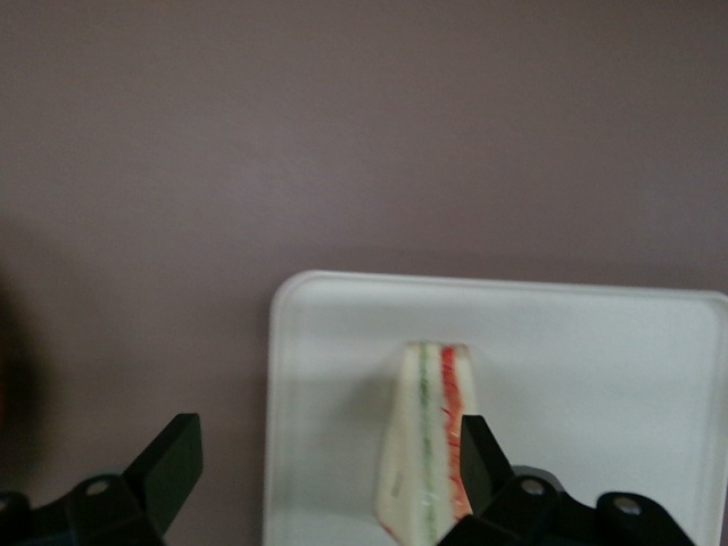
(1) By how much, and which way, is the tray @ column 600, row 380 off to the side of the gripper? I need it in cm. Tell me briefly.
Solution: Should be 20.2 centimeters to the right.
(2) If the end effector travels 9 centimeters straight along where it's pointed, does it stop short of the tray? Write 1 for yes and 0 for no.
Solution: 1
